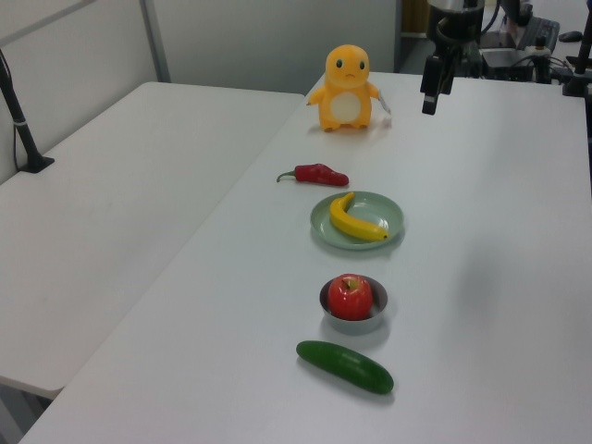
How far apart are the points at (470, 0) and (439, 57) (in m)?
0.094
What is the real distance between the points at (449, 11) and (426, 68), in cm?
9.0
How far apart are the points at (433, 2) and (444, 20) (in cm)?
3.3
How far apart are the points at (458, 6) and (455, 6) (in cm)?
0.4
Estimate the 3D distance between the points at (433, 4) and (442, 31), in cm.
4.5
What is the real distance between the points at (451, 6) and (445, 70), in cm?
10.6
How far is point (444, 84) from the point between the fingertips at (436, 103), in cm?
4.7
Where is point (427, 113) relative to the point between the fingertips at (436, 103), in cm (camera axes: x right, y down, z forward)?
-2.3, 2.5, -3.5
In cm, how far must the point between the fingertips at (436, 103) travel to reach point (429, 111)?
5.7
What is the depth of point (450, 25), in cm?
87.6
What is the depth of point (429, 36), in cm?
91.0
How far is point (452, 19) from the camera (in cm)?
87.1
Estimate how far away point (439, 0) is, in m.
0.860
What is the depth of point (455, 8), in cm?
85.4
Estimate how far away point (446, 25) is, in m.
0.879
